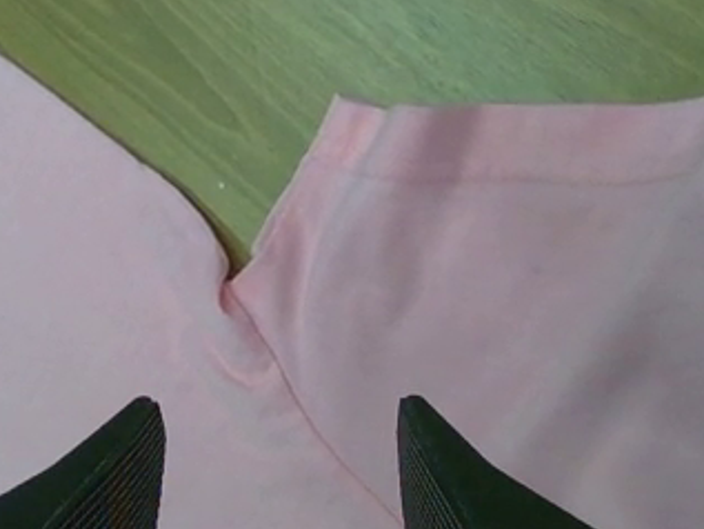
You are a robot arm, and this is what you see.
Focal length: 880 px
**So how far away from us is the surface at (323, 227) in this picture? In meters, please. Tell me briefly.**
Estimated at 0.29 m.

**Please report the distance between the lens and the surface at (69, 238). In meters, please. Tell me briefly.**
Somewhere near 0.33 m.

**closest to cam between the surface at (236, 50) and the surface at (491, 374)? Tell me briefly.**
The surface at (491, 374), by the look of it.

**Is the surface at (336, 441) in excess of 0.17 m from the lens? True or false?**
True

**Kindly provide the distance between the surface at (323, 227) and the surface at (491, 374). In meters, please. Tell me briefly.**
That's roughly 0.07 m.

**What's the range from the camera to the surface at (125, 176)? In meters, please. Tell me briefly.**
It's roughly 0.32 m from the lens.

